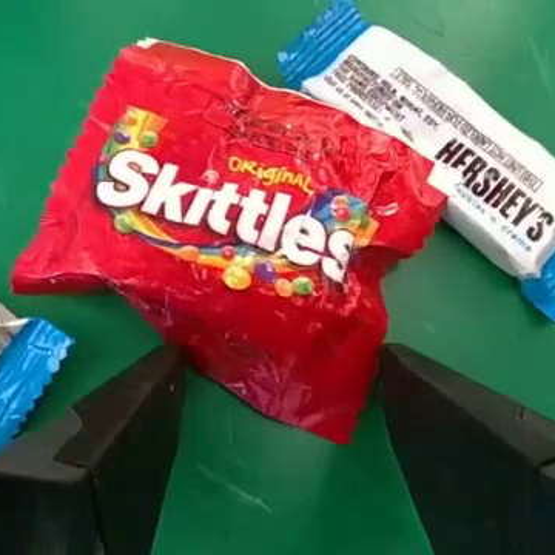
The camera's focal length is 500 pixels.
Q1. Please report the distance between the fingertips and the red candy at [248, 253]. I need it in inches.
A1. approximately 1.2 in

